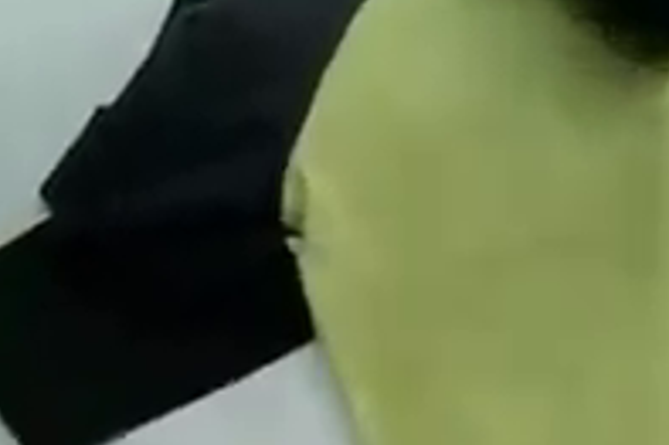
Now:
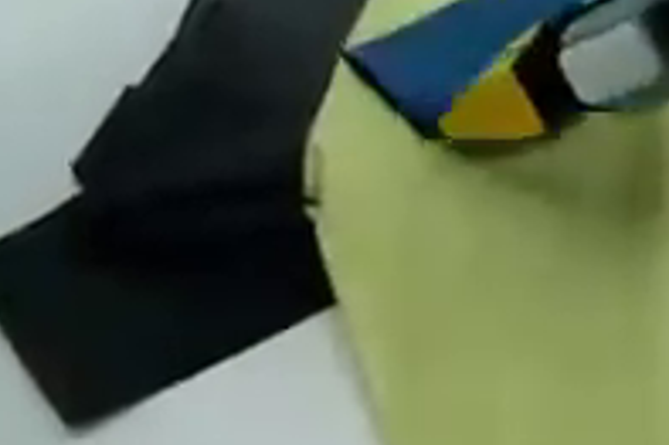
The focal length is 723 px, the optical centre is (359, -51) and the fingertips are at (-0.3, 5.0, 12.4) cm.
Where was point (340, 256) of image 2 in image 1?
[322, 289]
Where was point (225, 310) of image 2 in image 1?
[203, 344]
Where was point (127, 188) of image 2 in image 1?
[99, 213]
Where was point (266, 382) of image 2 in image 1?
[247, 419]
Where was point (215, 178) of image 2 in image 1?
[192, 204]
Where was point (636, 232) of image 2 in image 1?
[632, 257]
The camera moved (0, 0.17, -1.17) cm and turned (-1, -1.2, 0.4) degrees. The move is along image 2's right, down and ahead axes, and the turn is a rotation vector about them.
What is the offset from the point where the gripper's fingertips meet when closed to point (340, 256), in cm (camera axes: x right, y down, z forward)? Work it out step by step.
Match in image 1: (322, 289)
Lens distortion: too large to triangulate
Depth by eye: about 24.2 cm
Right of the camera: about -0.7 cm
Down from the camera: about 11.0 cm
Offset = (right, down, depth) - fingertips = (-0.7, 11.0, 24.2) - (-0.3, 5.0, 12.4) = (-0.4, 6.0, 11.8) cm
Would closing now pinch that exact spot? no
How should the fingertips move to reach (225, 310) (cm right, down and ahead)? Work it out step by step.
Match in image 1: (203, 344)
Lens distortion: too large to triangulate
Depth by eye: about 22.7 cm
Right of the camera: about -4.7 cm
Down from the camera: about 12.6 cm
Offset = (right, down, depth) - fingertips = (-4.7, 12.6, 22.7) - (-0.3, 5.0, 12.4) = (-4.4, 7.6, 10.3) cm
Would closing now pinch that exact spot? no
